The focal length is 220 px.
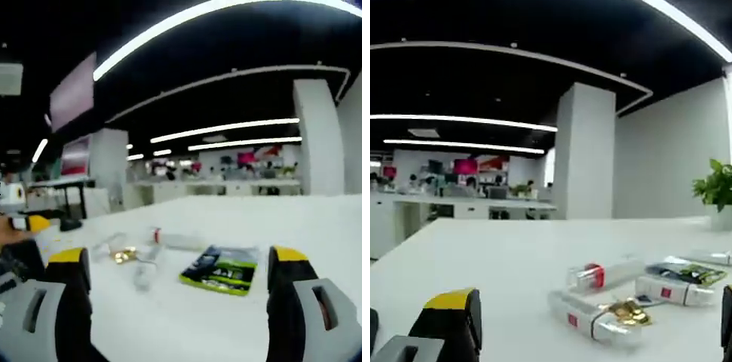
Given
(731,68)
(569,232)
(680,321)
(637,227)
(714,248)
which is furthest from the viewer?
(731,68)

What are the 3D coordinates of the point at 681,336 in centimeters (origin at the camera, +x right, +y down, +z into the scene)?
(13.2, 17.2, 16.8)

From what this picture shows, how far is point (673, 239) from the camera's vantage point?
2.260 ft

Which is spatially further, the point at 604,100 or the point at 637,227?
the point at 604,100

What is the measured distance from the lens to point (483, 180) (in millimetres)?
5229

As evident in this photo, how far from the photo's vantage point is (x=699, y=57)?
2058mm

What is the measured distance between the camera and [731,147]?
189.6 centimetres

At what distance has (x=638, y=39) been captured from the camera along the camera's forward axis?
2121 millimetres

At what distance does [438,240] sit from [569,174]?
8.200 feet

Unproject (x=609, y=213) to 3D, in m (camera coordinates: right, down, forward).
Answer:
(0.829, 0.461, 3.087)

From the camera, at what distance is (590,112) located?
3141mm

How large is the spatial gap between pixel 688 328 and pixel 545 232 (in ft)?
2.057

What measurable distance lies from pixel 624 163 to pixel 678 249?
11.256 feet

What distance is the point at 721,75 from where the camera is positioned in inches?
78.87

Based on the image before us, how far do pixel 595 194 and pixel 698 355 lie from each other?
295.6 centimetres

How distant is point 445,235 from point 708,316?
0.660m

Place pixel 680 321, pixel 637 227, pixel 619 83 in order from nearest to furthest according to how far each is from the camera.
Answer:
pixel 680 321
pixel 637 227
pixel 619 83

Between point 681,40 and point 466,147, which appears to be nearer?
point 681,40

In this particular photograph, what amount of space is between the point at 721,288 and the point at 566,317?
0.906 feet

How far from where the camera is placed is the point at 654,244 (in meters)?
0.632

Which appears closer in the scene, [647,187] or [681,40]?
[681,40]

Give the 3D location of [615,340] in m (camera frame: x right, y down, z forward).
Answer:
(0.056, 0.158, 0.172)

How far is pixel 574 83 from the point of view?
3168 mm
